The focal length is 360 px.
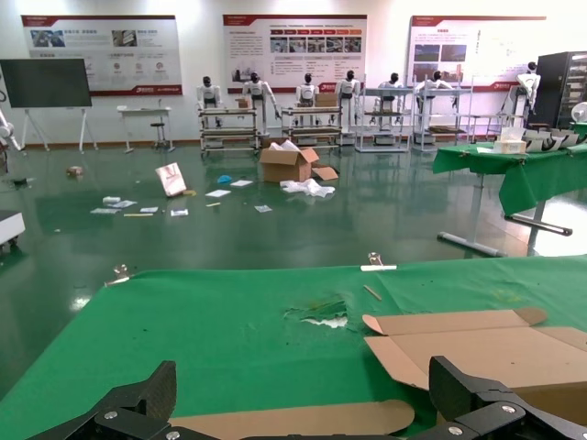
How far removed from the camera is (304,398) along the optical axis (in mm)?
434

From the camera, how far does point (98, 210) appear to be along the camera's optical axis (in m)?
3.664

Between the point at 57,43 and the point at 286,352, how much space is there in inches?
312.19

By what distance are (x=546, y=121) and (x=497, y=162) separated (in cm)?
641.7

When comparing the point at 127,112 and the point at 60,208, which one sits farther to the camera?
the point at 127,112

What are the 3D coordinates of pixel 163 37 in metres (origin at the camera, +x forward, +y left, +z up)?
(6.569, 2.345, 3.339)

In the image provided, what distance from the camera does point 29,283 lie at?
2.346 m

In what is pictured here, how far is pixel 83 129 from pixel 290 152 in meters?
4.725

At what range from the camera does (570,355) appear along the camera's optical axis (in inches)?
17.75

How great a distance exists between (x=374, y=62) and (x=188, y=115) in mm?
3791

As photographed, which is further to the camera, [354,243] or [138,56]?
[138,56]

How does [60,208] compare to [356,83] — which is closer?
[60,208]

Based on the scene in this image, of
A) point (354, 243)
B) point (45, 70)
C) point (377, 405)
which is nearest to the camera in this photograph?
point (377, 405)

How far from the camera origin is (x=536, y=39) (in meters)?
6.892

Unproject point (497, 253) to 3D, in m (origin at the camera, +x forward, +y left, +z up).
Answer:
(2.435, -1.407, -0.239)

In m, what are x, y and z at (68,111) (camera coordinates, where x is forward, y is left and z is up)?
(6.703, 4.192, 2.015)

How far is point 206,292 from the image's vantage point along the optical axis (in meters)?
0.667

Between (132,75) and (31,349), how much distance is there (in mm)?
6233

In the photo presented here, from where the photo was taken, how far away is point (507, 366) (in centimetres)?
42.7

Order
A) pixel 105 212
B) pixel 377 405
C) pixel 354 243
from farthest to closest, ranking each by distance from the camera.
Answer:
pixel 105 212
pixel 354 243
pixel 377 405

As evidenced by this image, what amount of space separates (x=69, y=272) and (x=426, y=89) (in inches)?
264.88

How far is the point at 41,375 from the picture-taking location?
0.473 metres

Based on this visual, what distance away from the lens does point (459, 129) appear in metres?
7.093
